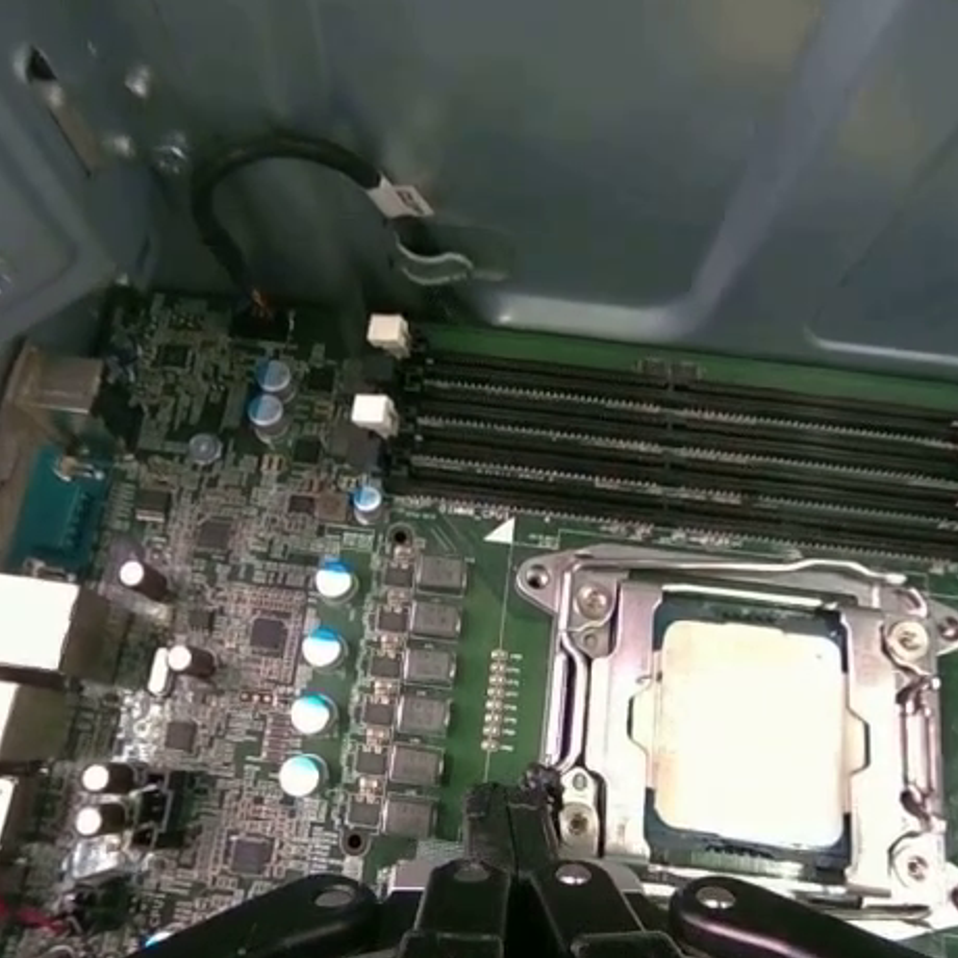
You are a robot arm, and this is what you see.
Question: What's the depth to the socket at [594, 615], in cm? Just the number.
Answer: 18.2

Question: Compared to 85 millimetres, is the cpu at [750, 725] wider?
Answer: no

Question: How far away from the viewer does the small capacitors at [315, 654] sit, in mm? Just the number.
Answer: 176

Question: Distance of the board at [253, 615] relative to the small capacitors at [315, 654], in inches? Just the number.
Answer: 0.8

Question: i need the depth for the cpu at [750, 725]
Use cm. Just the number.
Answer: 17.3

